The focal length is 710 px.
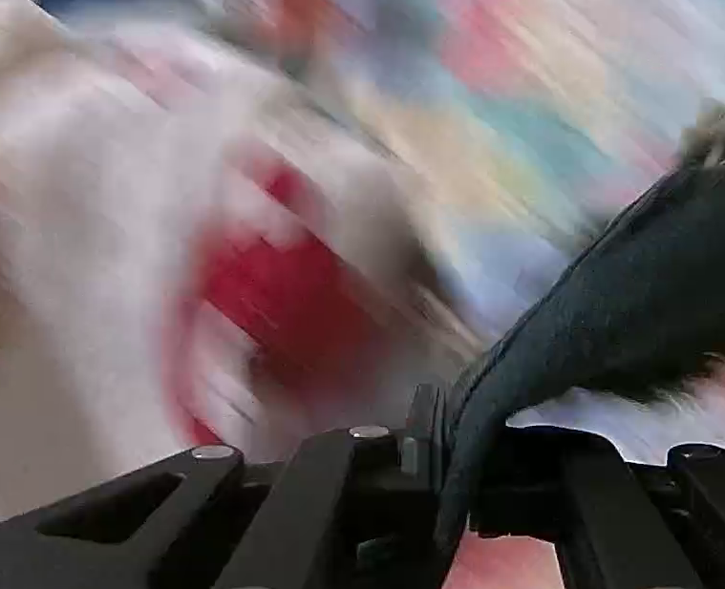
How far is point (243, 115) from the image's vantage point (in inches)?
19.72

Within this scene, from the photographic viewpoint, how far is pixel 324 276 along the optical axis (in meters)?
0.506

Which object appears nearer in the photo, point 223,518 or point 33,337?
point 223,518

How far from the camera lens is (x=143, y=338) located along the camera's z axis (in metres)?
0.503

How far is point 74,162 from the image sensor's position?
19.87 inches

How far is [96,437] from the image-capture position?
509 millimetres

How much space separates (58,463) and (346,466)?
0.493 m

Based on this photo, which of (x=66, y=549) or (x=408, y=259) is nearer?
(x=66, y=549)

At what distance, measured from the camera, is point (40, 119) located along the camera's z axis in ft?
1.662

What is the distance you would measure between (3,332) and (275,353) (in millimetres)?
217

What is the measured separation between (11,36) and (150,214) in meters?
0.214

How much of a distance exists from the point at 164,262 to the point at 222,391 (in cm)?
10.3

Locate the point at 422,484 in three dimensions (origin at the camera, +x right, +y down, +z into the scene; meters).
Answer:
(0.008, 0.026, 0.093)

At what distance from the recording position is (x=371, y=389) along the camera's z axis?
529mm

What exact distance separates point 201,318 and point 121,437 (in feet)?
0.374

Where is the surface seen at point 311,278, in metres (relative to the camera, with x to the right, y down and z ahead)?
(-0.036, -0.011, 0.505)

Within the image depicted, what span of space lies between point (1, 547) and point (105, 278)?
462 millimetres

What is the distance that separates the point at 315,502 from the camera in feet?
0.261

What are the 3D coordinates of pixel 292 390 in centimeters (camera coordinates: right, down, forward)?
(-5.3, 7.1, 52.4)

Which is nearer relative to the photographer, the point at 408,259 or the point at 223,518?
the point at 223,518

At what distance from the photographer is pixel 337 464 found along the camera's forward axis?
90 millimetres
